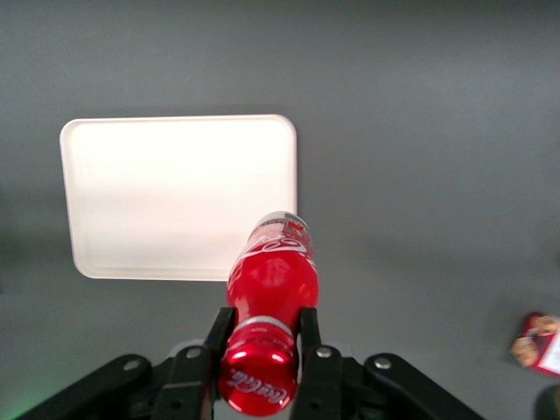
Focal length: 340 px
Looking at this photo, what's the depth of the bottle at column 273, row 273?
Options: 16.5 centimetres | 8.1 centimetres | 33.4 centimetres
16.5 centimetres
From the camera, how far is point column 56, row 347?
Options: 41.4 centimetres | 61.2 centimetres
61.2 centimetres
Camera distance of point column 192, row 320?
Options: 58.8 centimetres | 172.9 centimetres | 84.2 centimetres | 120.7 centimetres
58.8 centimetres
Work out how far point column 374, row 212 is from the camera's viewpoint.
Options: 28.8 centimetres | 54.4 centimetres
54.4 centimetres
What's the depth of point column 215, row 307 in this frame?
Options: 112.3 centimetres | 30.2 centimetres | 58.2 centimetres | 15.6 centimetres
58.2 centimetres
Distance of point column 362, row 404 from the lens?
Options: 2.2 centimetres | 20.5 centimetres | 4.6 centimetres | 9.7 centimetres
9.7 centimetres
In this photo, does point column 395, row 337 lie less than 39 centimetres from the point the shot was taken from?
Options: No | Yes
No
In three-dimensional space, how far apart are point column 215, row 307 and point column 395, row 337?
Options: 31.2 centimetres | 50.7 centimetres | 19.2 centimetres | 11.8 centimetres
31.2 centimetres
